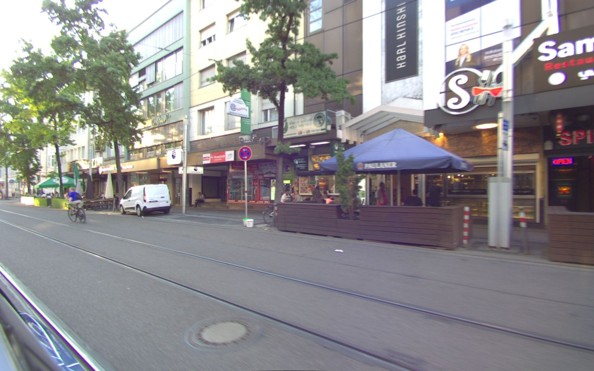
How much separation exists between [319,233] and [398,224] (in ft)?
8.54

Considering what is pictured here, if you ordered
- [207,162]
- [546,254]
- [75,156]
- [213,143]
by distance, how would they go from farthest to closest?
[75,156] → [213,143] → [207,162] → [546,254]

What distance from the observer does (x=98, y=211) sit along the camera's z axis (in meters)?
24.0

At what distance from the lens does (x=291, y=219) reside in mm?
10628

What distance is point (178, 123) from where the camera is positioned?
82.2ft

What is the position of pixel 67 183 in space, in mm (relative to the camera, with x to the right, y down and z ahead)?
(-24638, -110, 33790)

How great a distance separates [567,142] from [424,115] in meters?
4.49

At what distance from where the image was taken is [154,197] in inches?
717

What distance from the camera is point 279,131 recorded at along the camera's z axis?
14.8 m

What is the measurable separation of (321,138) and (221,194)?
49.5ft

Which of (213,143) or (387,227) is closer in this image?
(387,227)

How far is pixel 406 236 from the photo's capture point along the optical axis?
814 cm

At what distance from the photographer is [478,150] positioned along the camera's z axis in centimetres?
1108

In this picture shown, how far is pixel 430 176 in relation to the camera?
515 inches

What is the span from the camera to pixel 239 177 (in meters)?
20.5

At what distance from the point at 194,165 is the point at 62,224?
7560 millimetres

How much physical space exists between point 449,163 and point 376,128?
6704 millimetres

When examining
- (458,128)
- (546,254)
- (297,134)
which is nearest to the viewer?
(546,254)

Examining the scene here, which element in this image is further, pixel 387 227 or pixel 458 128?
pixel 458 128

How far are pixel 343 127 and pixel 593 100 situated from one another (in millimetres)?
7539

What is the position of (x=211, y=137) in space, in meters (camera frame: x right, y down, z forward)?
(-5.88, -3.35, 22.50)

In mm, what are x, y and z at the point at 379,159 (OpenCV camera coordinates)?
(2509, -715, 8888)

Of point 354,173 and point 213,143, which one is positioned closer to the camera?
point 354,173
